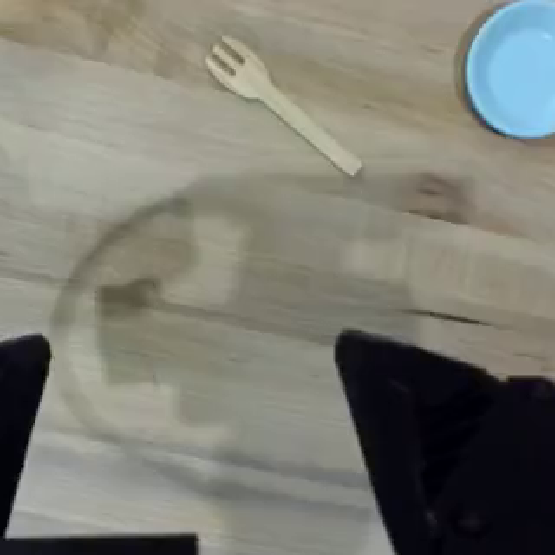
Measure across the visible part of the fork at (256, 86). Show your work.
Real size ~ 9.9 cm
Opposite edges: (215, 45), (332, 162)
Size in pixels = sqrt((332 - 215)**2 + (162 - 45)**2) = 165 px
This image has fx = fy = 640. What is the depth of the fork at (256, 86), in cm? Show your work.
Distance = focal length * real size / size in pixels = 640 * 9.9 / 165 = 38.4 cm
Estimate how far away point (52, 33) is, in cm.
37.2
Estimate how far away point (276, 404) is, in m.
0.406
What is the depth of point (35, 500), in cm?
40.6
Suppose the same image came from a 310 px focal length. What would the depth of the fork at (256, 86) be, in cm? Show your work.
Distance = focal length * real size / size in pixels = 310 * 9.9 / 165 = 18.6 cm
